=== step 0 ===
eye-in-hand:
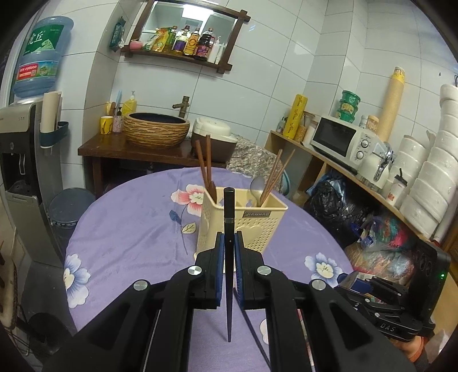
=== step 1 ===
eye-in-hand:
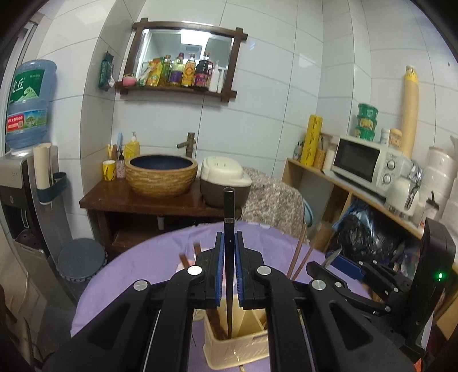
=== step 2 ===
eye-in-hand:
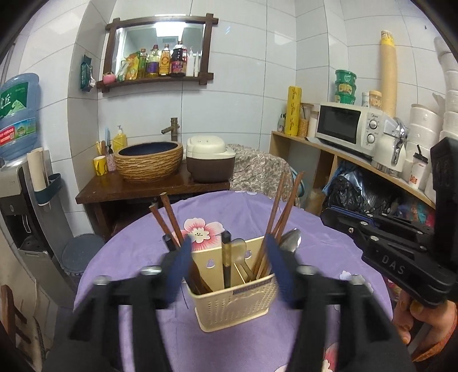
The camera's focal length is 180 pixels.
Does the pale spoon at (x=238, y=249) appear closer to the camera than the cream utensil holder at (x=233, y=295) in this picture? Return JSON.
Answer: {"estimate": false}
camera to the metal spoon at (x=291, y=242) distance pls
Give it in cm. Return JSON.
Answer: {"estimate_cm": 22.9}
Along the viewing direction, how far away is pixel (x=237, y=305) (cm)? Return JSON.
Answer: {"estimate_cm": 20.7}
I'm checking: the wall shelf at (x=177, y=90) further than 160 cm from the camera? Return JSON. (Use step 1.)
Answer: {"estimate": false}
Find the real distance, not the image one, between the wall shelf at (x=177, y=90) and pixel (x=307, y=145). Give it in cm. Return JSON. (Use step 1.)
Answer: {"estimate_cm": 91.2}
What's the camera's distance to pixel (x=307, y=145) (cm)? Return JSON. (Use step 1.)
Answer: {"estimate_cm": 109.7}
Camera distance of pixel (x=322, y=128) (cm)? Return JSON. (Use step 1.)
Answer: {"estimate_cm": 115.5}
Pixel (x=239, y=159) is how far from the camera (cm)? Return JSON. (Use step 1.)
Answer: {"estimate_cm": 121.8}
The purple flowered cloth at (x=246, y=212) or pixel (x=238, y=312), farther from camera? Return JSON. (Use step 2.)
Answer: {"estimate": "purple flowered cloth at (x=246, y=212)"}
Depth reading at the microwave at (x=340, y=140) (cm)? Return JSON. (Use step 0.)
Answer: {"estimate_cm": 88.3}
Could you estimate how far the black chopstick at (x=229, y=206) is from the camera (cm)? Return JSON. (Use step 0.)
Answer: {"estimate_cm": 10.0}
